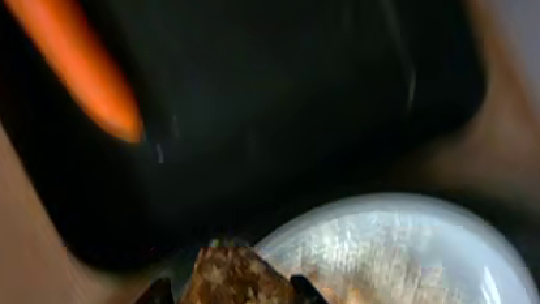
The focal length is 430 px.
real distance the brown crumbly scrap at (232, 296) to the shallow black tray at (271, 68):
13.7cm
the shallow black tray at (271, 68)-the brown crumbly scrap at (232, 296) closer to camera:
The brown crumbly scrap
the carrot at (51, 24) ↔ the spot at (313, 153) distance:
13.4cm
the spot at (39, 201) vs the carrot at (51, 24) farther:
The spot at (39, 201)
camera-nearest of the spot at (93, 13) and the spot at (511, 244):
The spot at (93, 13)
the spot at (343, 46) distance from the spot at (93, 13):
12.1cm
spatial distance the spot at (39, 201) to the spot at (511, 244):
25.0cm
